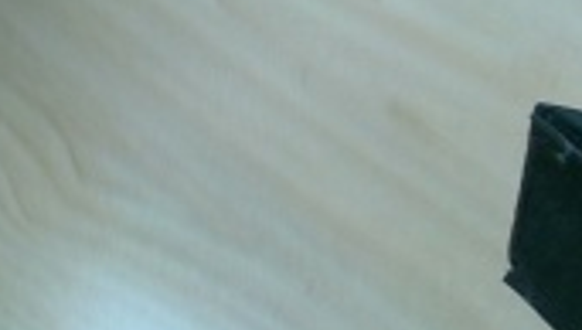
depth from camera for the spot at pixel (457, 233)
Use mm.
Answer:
296mm, roughly.
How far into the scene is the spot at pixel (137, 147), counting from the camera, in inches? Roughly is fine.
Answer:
Depth: 11in.
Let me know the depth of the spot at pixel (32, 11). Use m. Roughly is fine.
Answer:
Looks like 0.31m.
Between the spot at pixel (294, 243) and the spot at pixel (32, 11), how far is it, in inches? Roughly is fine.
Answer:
That's roughly 6in.
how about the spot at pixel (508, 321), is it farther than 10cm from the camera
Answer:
yes
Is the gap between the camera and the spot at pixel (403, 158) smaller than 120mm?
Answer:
no
